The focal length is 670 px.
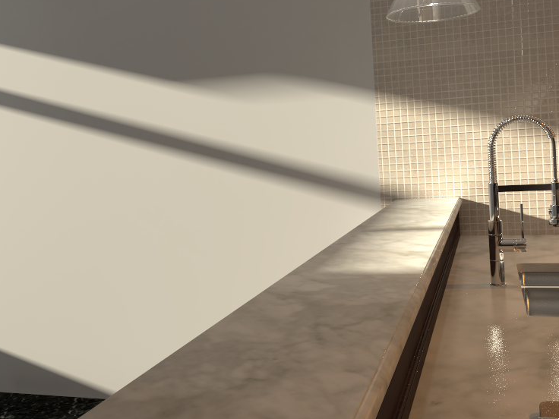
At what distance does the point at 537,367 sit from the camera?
54.1 inches

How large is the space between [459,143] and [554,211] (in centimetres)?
118

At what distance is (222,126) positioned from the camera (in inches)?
139

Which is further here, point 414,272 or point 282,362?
point 414,272

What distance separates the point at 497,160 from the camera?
123 inches

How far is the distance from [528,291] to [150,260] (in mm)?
2154

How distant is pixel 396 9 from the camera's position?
2.20 m

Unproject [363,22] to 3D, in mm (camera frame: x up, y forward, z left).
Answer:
(920, 3249, -413)

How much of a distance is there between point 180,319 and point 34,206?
111 centimetres

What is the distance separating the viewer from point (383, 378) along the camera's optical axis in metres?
0.85

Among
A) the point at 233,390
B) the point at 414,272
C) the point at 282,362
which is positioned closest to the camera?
the point at 233,390

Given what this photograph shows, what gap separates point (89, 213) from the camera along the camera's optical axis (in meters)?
3.82

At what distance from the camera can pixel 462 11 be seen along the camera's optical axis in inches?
92.6

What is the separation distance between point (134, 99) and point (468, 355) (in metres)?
2.67

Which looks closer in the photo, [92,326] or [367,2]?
[367,2]

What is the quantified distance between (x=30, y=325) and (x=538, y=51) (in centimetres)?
317

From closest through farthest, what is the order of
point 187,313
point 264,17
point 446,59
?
point 446,59, point 264,17, point 187,313

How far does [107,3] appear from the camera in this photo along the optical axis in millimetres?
3653

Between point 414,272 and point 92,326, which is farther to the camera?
point 92,326

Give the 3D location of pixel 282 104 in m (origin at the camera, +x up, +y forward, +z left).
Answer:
(0.54, 3.42, -0.02)

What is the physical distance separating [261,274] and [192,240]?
1.40ft

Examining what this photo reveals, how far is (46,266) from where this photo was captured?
12.9 ft

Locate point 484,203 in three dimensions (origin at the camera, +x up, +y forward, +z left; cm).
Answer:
(3, 317, -97)
